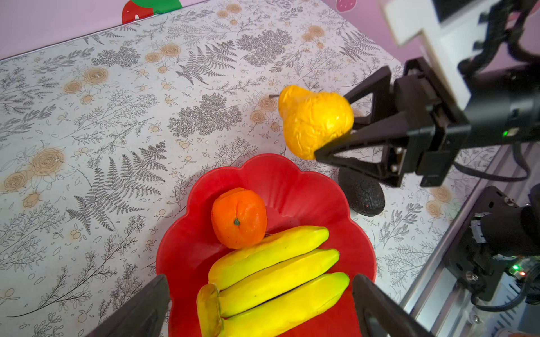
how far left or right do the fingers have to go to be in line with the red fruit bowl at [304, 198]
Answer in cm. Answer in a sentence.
Relative to the jaws, the side-to-side position of the red fruit bowl at [304, 198] is 6 centimetres to the right.
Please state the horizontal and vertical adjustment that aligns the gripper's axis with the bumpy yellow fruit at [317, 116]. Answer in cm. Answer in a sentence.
Aligning the claw with the bumpy yellow fruit at [317, 116] in the end effector's frame takes 5 centimetres to the right and 6 centimetres up.
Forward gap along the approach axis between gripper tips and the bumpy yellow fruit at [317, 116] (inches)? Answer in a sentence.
The remaining forward travel before the fingers are even with the bumpy yellow fruit at [317, 116] is 4 inches.
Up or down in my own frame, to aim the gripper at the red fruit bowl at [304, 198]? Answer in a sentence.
To aim directly at the red fruit bowl at [304, 198], the end effector must shift, in its own frame, down.
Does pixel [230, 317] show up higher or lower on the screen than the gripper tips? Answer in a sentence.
Pixel [230, 317] is lower in the picture.
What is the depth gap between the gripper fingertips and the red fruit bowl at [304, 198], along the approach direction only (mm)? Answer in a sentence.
In the pointing direction, the distance still to close between the jaws and the red fruit bowl at [304, 198] is 170 millimetres.
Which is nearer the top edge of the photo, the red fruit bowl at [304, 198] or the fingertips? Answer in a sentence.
The red fruit bowl at [304, 198] is nearer the top of the photo than the fingertips.
